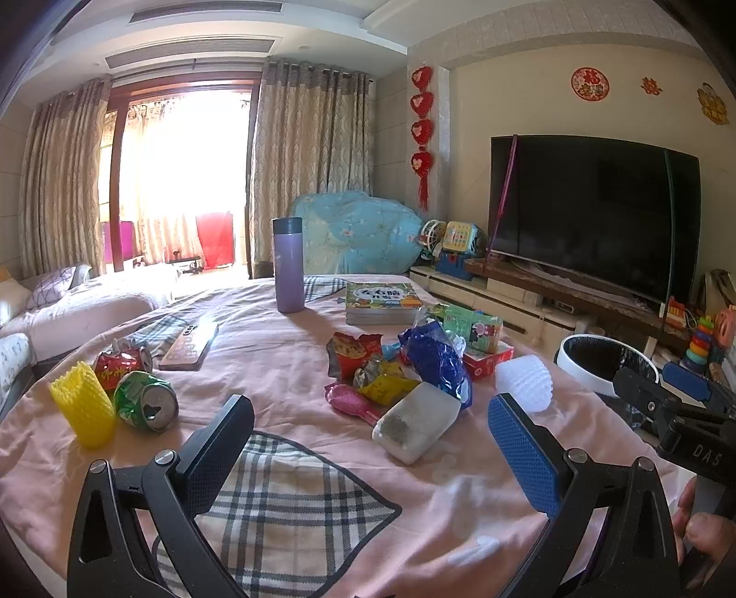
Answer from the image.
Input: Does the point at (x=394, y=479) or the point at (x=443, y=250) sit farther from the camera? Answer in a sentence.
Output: For the point at (x=394, y=479) versus the point at (x=443, y=250), the deeper object is the point at (x=443, y=250).
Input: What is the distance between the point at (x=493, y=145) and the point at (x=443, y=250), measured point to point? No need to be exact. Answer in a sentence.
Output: Going straight from the point at (x=493, y=145) to the point at (x=443, y=250) covers 0.8 meters.
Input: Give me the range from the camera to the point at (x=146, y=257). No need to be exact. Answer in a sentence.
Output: From the viewpoint of this photo, the point at (x=146, y=257) is 2.5 meters away.
